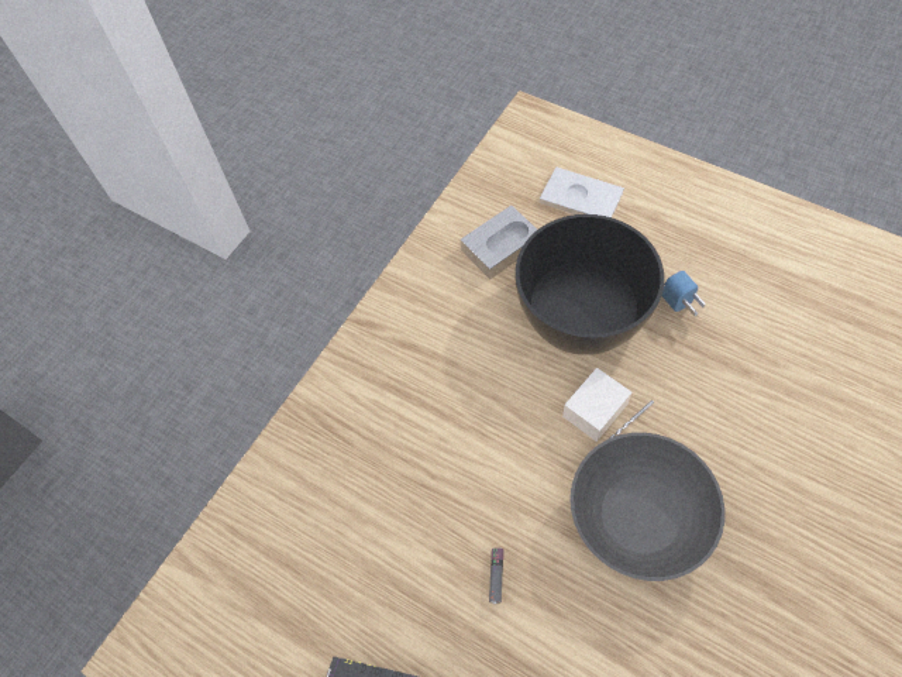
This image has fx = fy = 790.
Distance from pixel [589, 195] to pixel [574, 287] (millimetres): 116
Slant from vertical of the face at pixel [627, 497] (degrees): 90
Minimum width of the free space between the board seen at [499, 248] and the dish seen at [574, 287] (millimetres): 22
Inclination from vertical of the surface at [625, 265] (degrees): 19
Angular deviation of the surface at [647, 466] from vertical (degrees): 50
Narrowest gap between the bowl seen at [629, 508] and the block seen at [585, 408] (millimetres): 15
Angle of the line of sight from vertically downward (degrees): 29
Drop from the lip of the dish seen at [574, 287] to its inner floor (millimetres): 58
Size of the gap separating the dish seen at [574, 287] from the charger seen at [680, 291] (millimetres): 12
